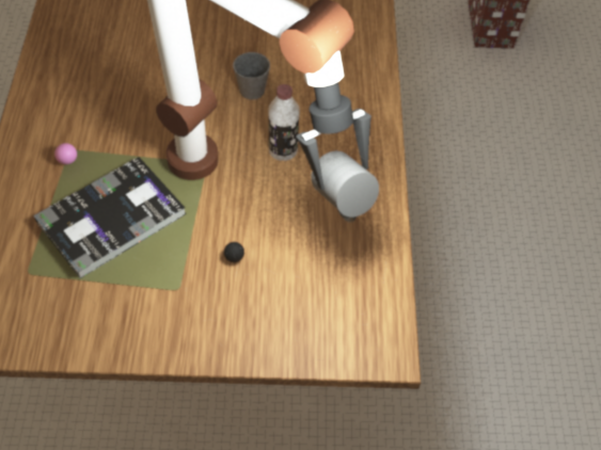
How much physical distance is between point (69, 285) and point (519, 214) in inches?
58.61

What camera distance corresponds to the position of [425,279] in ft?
7.86

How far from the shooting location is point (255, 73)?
182.9 centimetres

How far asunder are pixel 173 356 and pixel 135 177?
1.293ft

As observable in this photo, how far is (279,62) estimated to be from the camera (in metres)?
1.89

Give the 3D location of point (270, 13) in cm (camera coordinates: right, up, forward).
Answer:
(-4.5, 32.0, 125.5)

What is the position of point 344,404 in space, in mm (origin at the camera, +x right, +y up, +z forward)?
(114, -469, 2169)

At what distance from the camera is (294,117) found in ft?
5.34

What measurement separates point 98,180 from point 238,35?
52.0 centimetres

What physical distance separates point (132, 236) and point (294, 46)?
0.53 meters

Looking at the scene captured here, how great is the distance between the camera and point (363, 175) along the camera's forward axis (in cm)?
139.1

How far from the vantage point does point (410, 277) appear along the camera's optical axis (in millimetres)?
1572

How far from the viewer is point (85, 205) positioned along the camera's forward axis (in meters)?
1.61

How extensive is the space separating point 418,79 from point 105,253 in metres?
1.61

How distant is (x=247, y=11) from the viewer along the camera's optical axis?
1266 millimetres

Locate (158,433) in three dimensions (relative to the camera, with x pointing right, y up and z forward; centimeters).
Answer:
(-35.9, -52.8, 210.9)

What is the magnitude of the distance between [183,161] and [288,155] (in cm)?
21.7

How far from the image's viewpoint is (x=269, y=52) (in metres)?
1.90
